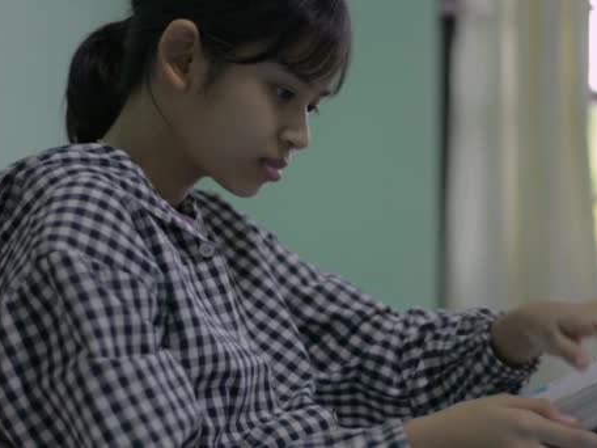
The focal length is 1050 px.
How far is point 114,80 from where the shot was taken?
111 cm

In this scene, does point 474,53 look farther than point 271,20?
Yes

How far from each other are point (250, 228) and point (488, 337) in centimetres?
29

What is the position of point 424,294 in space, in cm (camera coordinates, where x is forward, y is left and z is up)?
(279, -34, -19)

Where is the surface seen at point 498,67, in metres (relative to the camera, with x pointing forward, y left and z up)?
(2.69, -0.51, 0.40)

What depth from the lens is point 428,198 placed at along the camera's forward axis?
9.13 ft

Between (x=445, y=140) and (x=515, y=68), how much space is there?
27 centimetres

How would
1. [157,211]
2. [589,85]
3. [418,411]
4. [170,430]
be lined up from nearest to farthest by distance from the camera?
[170,430]
[157,211]
[418,411]
[589,85]

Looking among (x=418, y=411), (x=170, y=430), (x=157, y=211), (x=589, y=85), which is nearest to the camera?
(x=170, y=430)

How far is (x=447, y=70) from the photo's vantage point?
2817 mm

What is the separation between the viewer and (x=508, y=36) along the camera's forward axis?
2689 millimetres

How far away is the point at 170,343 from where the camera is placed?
33.7 inches

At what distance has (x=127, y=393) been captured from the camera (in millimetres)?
734

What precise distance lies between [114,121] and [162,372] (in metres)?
0.43

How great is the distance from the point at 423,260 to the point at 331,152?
38 cm

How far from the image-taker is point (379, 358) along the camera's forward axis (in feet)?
3.78

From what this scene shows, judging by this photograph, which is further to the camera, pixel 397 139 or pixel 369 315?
pixel 397 139

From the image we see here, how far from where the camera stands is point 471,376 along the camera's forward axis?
43.5 inches

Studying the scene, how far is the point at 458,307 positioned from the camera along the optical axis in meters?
2.75

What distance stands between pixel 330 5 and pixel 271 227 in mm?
1812

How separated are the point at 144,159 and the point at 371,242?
1.80 metres

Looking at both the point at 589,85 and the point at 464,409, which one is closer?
the point at 464,409

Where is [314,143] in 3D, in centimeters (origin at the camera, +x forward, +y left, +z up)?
(278, -4, 21)
